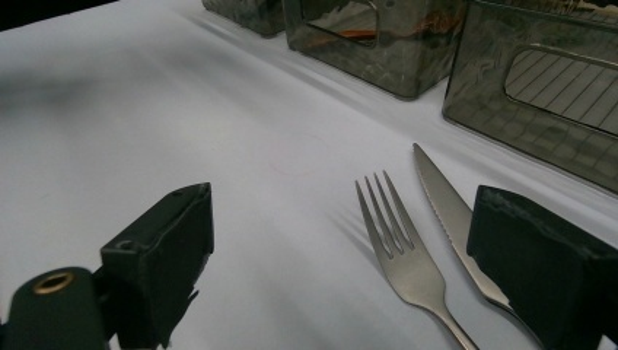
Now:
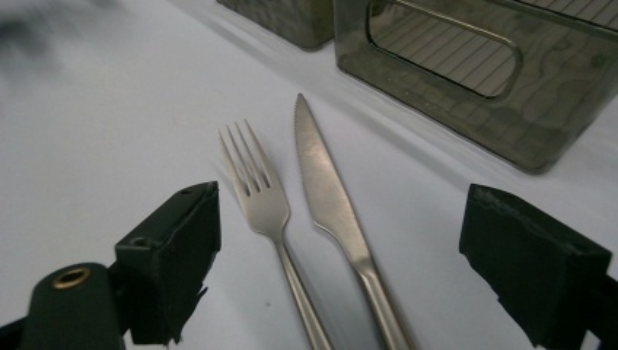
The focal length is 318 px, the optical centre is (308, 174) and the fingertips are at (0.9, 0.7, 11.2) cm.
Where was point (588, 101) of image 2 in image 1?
out of view
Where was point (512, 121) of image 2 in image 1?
out of view
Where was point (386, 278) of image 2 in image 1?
out of view
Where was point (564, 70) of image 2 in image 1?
out of view
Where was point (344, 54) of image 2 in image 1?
[454, 104]
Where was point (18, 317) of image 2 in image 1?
out of view
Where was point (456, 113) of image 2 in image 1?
[603, 168]
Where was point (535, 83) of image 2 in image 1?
out of view
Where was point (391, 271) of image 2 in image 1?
out of view
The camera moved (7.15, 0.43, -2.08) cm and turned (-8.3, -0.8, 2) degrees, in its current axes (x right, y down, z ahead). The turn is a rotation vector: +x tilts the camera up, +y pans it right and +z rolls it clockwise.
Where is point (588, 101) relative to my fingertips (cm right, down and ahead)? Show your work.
In image 1: out of view, so can't triangulate
Depth by eye: about 12.1 cm
Right of the camera = (x - centre x) * depth / focal length = (588 - 308) * 12.1 / 318 = 10.7 cm
Down from the camera = (y - centre y) * depth / focal length = (101 - 174) * 12.1 / 318 = -2.8 cm
Offset = (right, down, depth) - fingertips = (10.7, -2.8, 12.1) - (0.9, 0.7, 11.2) = (9.8, -3.5, 0.9) cm
Between the fingers? no
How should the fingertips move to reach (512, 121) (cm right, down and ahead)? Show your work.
In image 1: out of view, so can't triangulate
Depth by eye: about 14.9 cm
Right of the camera = (x - centre x) * depth / focal length = (512 - 308) * 14.9 / 318 = 9.6 cm
Down from the camera = (y - centre y) * depth / focal length = (121 - 174) * 14.9 / 318 = -2.5 cm
Offset = (right, down, depth) - fingertips = (9.6, -2.5, 14.9) - (0.9, 0.7, 11.2) = (8.7, -3.2, 3.7) cm
Between the fingers? no
